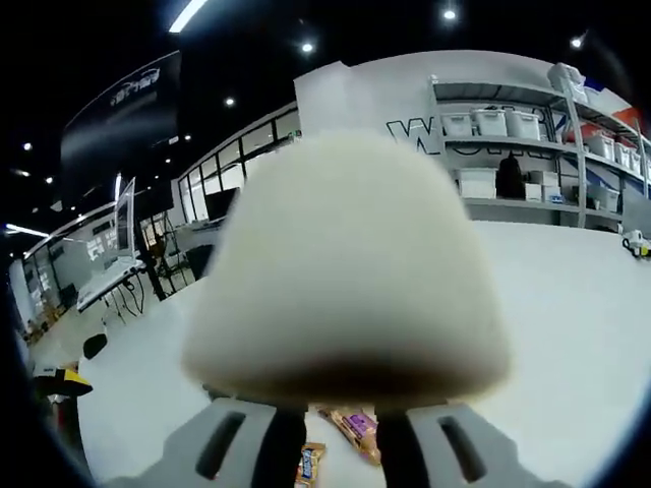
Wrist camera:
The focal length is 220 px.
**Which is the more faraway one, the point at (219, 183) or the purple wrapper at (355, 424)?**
It would be the point at (219, 183).

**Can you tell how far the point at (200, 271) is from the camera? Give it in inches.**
It's roughly 87.6 in from the lens.

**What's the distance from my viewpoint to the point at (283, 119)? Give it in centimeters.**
I'd say 306.0 cm.

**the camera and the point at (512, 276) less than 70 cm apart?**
Yes.

